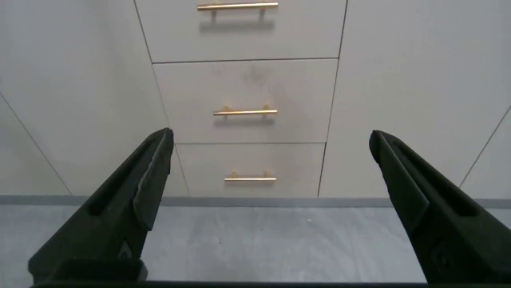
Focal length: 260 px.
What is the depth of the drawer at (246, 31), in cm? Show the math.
True span ≈ 39.5 cm
Edge pixels: (144, 31), (341, 31)
Apparent span = 341 - 144 = 197 px
Depth = focal length × true span / apparent span = 260 × 39.5 / 197 = 52.1 cm
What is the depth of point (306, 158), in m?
0.736
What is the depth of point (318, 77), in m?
0.578
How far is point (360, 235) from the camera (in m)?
0.822
